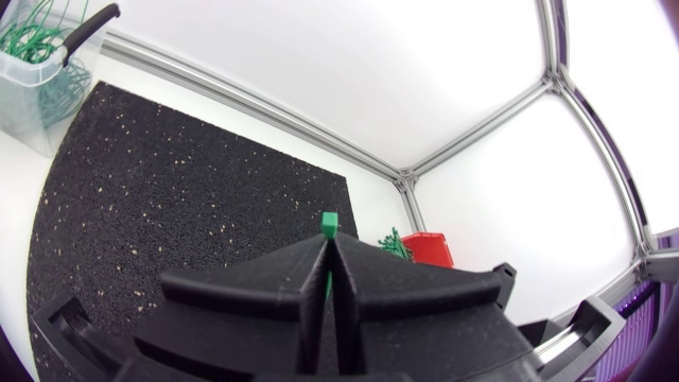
excess range of the red box at (x=430, y=249) relative to the spot at (x=389, y=35)	22.1cm
the spot at (x=262, y=176) range from camera	42.6cm
range to the spot at (x=483, y=174)	70.7cm
Distance (the red box at (x=430, y=249), the spot at (x=158, y=197))	69.1cm
depth of the spot at (x=158, y=197)	26.3cm
shallower of the spot at (x=503, y=45) and the spot at (x=387, y=188)	The spot at (x=503, y=45)
distance camera to the spot at (x=275, y=184)	44.2cm
